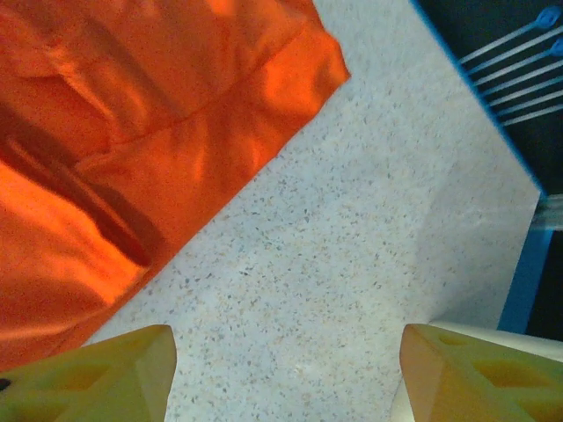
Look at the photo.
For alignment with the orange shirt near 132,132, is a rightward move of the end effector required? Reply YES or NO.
NO

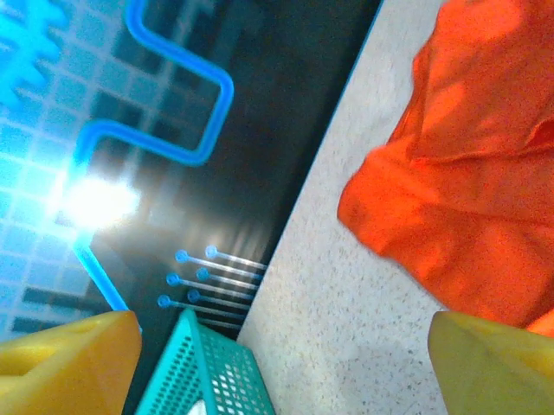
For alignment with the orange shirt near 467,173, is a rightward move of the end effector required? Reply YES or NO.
YES

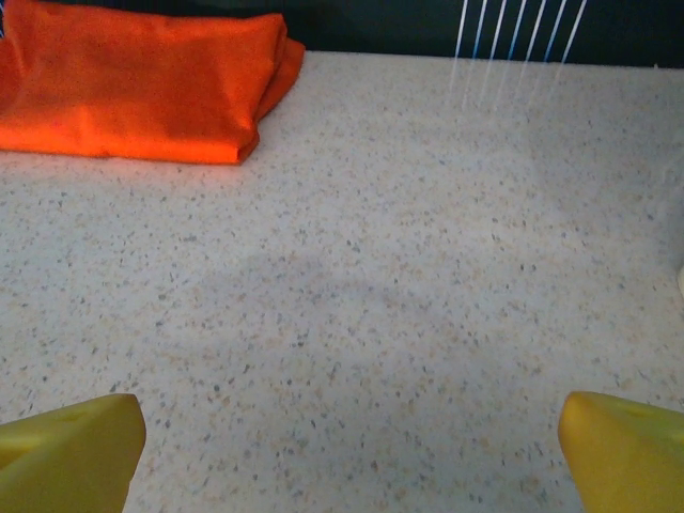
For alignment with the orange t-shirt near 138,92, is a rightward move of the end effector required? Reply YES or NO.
NO

